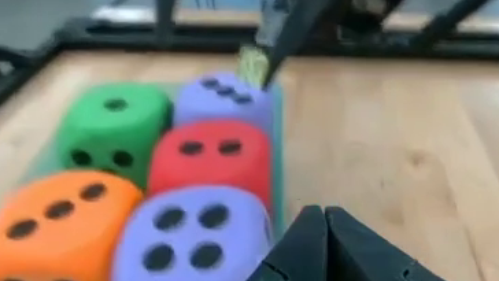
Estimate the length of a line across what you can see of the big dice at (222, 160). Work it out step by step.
Real size ≈ 7.9 cm
Edges: (156, 152), (270, 166)
Size in pixels = √((270 - 156)² + (166 - 152)²) = 115 px
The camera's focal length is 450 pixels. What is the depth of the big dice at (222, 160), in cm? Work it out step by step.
Depth = focal length × real size / size in pixels = 450 × 7.9 / 115 = 30.9 cm
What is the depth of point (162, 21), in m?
0.212
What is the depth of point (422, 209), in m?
0.377
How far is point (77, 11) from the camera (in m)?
3.168
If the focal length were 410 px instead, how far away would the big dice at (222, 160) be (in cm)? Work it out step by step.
Depth = focal length × real size / size in pixels = 410 × 7.9 / 115 = 28.2 cm
